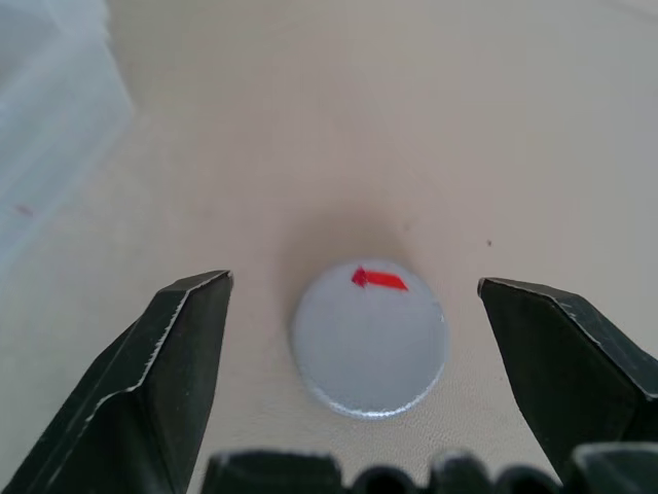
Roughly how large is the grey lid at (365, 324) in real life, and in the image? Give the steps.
Actual span: about 5.3 cm
Edge pixels: (347, 264), (393, 414)
Span in the image = sqrt((393 - 347)^2 + (414 - 264)^2) = 157 px
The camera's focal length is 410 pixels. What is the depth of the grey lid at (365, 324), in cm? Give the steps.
Depth = focal length * actual span / span in the image = 410 * 5.3 / 157 = 13.8 cm
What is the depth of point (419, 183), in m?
0.179
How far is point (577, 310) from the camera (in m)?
0.072
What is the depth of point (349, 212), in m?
0.171
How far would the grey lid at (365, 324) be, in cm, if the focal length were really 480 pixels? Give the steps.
Depth = focal length * actual span / span in the image = 480 * 5.3 / 157 = 16.2 cm
